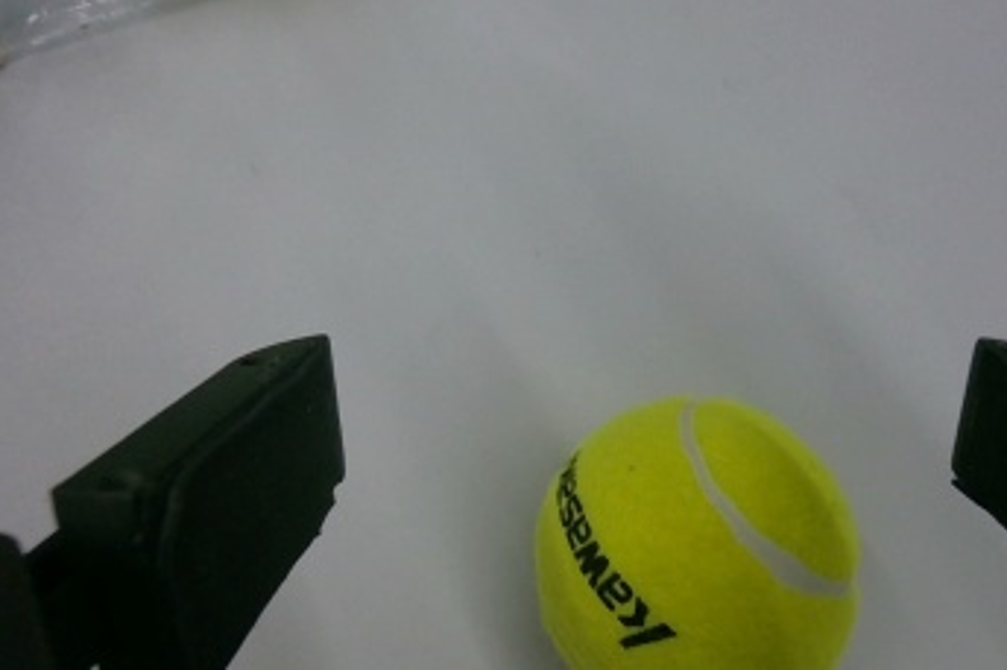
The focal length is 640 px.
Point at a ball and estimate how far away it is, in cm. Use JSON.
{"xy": [698, 539], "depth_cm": 10.8}
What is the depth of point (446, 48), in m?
0.219
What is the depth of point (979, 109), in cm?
23.3
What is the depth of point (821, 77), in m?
0.231
